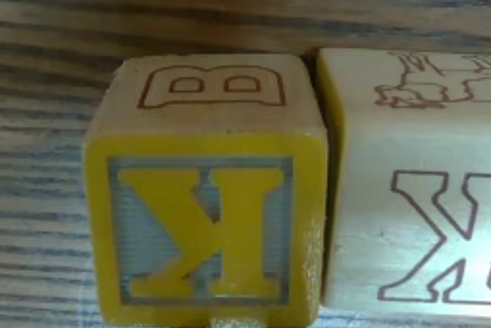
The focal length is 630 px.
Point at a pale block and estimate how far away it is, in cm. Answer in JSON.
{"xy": [465, 145], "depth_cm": 7.3}
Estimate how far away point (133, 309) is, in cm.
8.1
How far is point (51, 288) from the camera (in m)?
0.12
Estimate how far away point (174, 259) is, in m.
0.08
